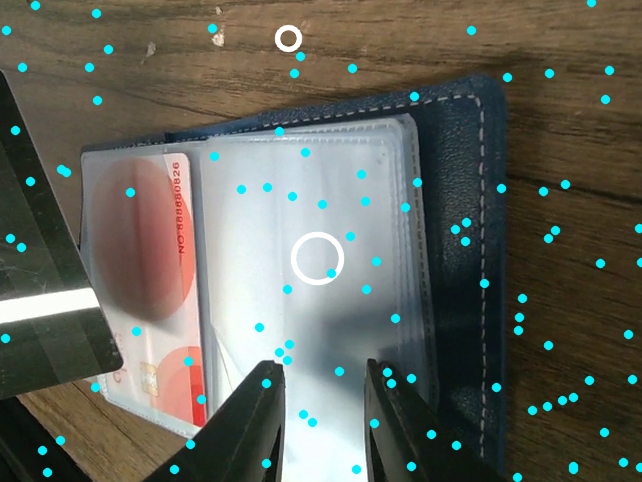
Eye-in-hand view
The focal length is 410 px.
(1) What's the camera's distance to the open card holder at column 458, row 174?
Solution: approx. 7.9 cm
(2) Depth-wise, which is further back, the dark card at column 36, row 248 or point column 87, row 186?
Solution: point column 87, row 186
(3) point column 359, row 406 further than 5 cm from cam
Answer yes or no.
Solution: yes
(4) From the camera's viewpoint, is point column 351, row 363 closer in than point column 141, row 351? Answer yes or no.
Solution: yes
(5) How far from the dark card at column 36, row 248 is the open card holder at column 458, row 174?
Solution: approx. 10.7 cm
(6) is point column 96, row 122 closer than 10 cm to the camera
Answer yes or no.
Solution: no
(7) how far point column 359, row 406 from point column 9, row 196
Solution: approx. 10.1 cm
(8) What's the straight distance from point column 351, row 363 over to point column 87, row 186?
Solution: approx. 11.8 cm
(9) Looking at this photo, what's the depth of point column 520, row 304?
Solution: approx. 8.2 cm
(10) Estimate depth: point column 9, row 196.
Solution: approx. 10.2 cm
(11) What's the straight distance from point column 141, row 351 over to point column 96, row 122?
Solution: approx. 9.1 cm
